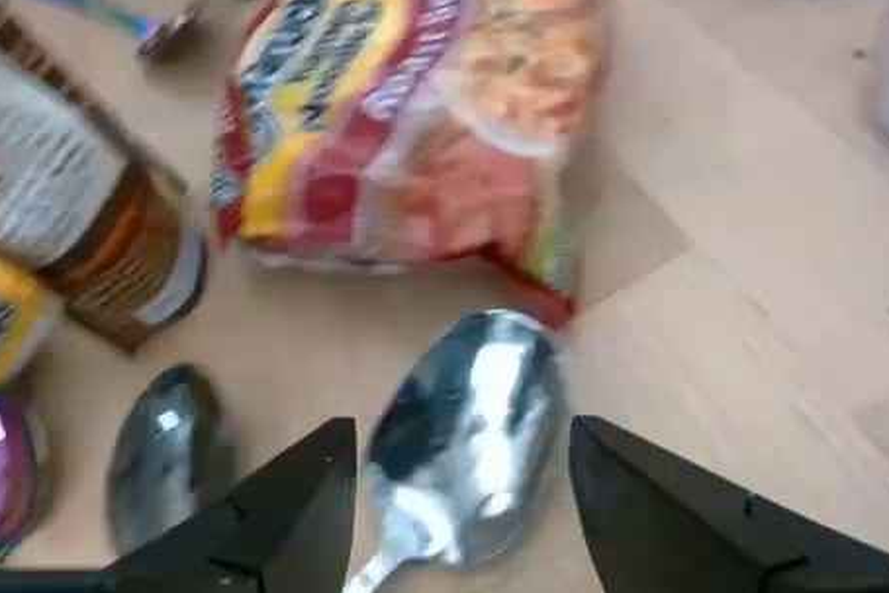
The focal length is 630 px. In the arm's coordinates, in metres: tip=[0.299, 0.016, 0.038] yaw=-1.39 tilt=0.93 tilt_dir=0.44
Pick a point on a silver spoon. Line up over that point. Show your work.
Silver spoon: pixel (468, 437)
Where the gripper would land: (495, 485)
Offset right in the picture: about -0.005 m
Offset up in the picture: about 0.011 m
Picture right, in the arm's axes = (cos(yaw), sin(yaw)) = (cos(-1.39), sin(-1.39)) = (0.180, -0.984)
Picture up, in the arm's axes = (-sin(yaw), cos(yaw)) = (0.984, 0.180)
Move = offset right * picture right + offset up * picture up = -0.005 * (0.180, -0.984) + 0.011 * (0.984, 0.180) = (0.010, 0.007) m
Goal = tip + move = (0.299, 0.016) + (0.010, 0.007) = (0.309, 0.023) m
Length of the move = sqrt(0.010^2 + 0.007^2) = 0.012 m
Lined up already (within 0.02 m)? 0.012 < 0.02, so yes
